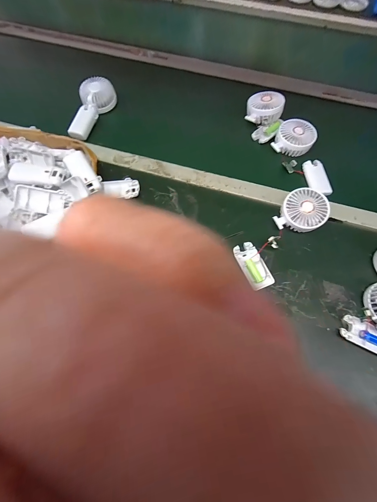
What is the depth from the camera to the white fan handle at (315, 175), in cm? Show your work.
Edges: (310, 160), (323, 194)
Real size across the view ~ 8.6 cm
Apparent size = sqrt((323 - 310)**2 + (194 - 160)**2) = 36 px
Focal length ~ 230 px
Distance = focal length * real size / apparent size = 230 * 8.6 / 36 = 54.9 cm
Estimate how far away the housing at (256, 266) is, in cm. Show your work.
Edges: (237, 245), (263, 288)
Real size across the view ~ 10.0 cm
Apparent size = sqrt((263 - 237)**2 + (288 - 245)**2) = 50 px
Distance = focal length * real size / apparent size = 230 * 10.0 / 50 = 46.0 cm
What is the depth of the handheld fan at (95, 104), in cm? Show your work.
Edges: (102, 76), (84, 141)
Real size across the view ~ 16.8 cm
Apparent size = sqrt((102 - 84)**2 + (141 - 76)**2) = 67 px
Distance = focal length * real size / apparent size = 230 * 16.8 / 67 = 57.7 cm
